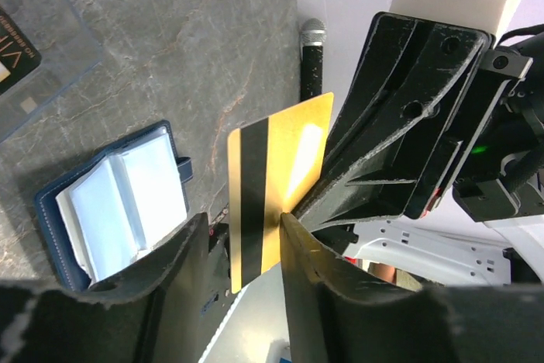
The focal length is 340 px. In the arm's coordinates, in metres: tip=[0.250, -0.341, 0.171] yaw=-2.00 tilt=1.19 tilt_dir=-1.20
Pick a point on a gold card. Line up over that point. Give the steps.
Gold card: at (275, 150)
Where the gripper would land: (243, 219)
Offset right in the picture ≈ -0.011 m, ignoring height (the point only appears right of the landing spot because of the viewpoint)
Offset up in the picture ≈ 0.033 m
Picture right, in the arm's axes = (cos(yaw), sin(yaw)) = (cos(-2.00), sin(-2.00)) = (-0.416, -0.909)
Picture up, in the arm's axes = (-sin(yaw), cos(yaw)) = (0.909, -0.416)
Move = offset right × picture right + offset up × picture up = -0.011 × (-0.416, -0.909) + 0.033 × (0.909, -0.416) = (0.035, -0.004) m
Target = tip + move = (0.250, -0.341) + (0.035, -0.004) = (0.285, -0.345) m
Distance to move = √(0.035² + (-0.004)²) = 0.035 m
Lined up to begin with (within 0.02 m)? 0.035 ≥ 0.02, so no
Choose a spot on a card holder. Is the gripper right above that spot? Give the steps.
Card holder: at (74, 279)
Where the gripper would land: (243, 219)
Offset right in the picture ≈ 0.009 m, ignoring height (the point only appears left of the landing spot because of the viewpoint)
Offset up in the picture ≈ -0.065 m
Picture right, in the arm's axes = (cos(yaw), sin(yaw)) = (cos(-2.00), sin(-2.00)) = (-0.416, -0.909)
Picture up, in the arm's axes = (-sin(yaw), cos(yaw)) = (0.909, -0.416)
Move = offset right × picture right + offset up × picture up = 0.009 × (-0.416, -0.909) + (-0.065) × (0.909, -0.416) = (-0.063, 0.019) m
Target = tip + move = (0.250, -0.341) + (-0.063, 0.019) = (0.187, -0.322) m
Distance to move = √((-0.063)² + 0.019²) = 0.066 m
Lined up (within 0.02 m)? 0.066 ≥ 0.02, so no
